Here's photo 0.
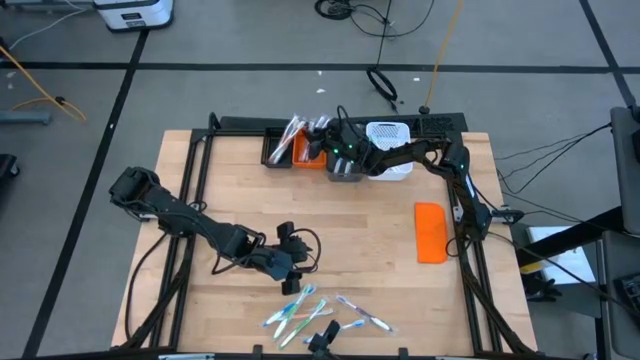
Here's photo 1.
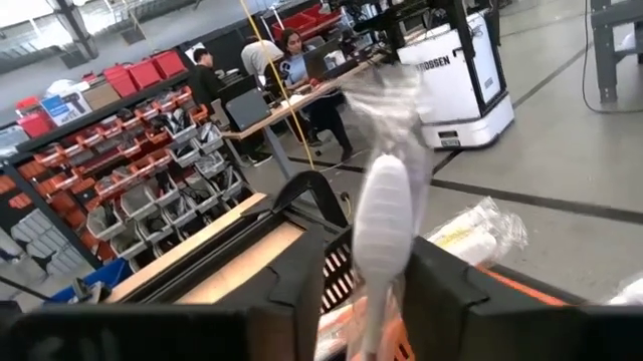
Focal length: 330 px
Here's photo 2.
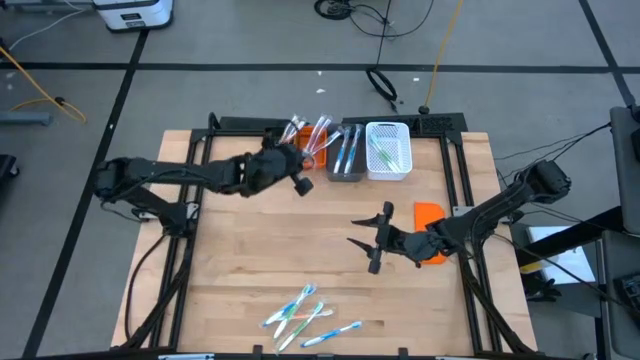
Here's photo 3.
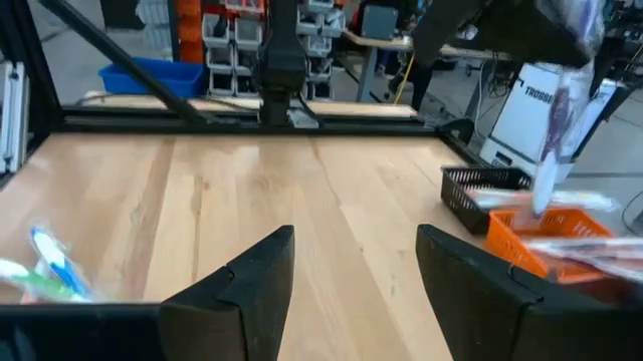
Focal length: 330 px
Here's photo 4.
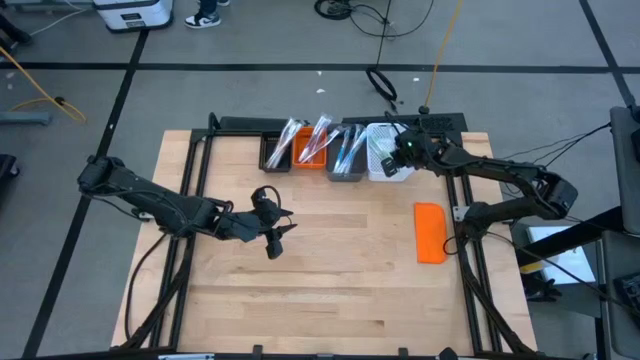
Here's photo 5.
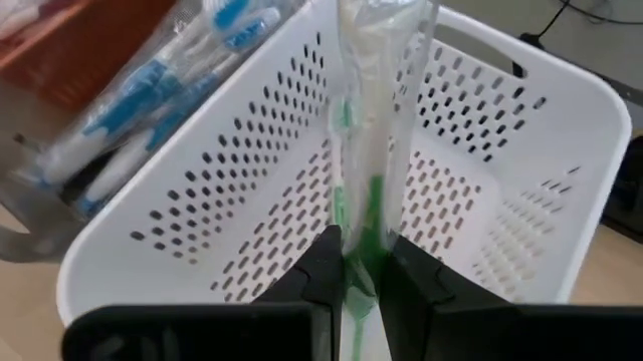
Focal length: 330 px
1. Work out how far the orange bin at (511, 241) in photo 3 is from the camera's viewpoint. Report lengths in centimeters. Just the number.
38
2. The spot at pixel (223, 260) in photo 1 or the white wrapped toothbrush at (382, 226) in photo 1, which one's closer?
white wrapped toothbrush at (382, 226) in photo 1
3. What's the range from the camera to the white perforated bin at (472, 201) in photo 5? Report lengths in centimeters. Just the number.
20
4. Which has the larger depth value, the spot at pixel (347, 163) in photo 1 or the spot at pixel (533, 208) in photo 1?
spot at pixel (347, 163) in photo 1
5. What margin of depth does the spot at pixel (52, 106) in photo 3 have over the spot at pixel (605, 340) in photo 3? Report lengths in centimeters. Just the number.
45
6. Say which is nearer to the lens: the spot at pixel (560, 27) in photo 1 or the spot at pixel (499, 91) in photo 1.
spot at pixel (499, 91) in photo 1
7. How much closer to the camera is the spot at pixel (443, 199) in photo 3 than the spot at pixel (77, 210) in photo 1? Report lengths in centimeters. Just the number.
150
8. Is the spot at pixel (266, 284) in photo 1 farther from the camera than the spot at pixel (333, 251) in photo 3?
No
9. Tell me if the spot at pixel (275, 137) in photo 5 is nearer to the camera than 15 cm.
No
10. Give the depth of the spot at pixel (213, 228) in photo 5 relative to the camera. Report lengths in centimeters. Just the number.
18
